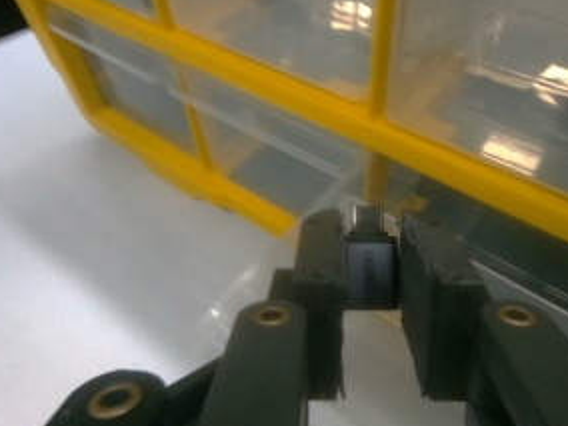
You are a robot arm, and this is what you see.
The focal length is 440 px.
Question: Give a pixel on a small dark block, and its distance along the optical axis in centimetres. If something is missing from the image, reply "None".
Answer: <369, 267>, 9.3 centimeters

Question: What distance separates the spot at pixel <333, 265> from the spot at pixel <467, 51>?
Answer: 9.3 centimeters

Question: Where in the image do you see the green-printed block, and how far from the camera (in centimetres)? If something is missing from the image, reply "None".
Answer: None

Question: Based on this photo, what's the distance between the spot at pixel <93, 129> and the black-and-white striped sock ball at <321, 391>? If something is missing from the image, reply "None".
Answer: None

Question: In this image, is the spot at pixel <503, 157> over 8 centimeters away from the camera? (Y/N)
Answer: Y

